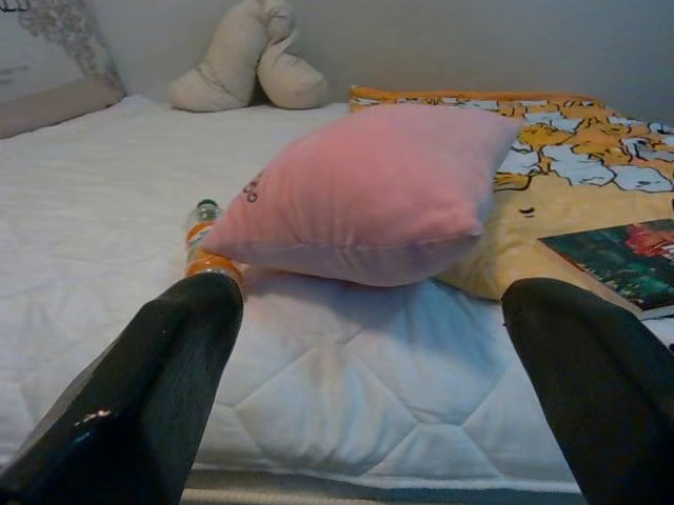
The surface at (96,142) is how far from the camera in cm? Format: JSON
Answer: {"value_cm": 93.7}
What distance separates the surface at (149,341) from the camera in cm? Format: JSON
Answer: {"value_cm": 6.7}
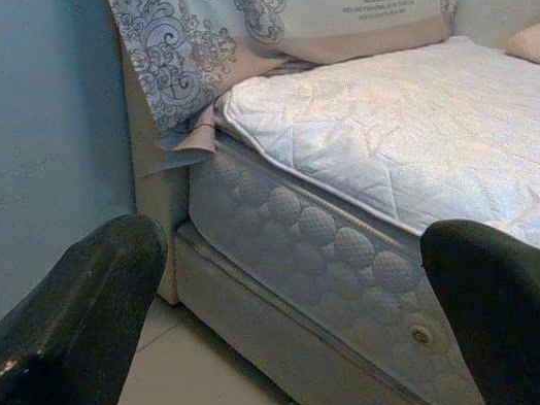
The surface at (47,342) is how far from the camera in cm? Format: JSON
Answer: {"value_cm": 5.8}
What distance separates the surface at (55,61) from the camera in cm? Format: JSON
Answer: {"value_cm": 73.9}
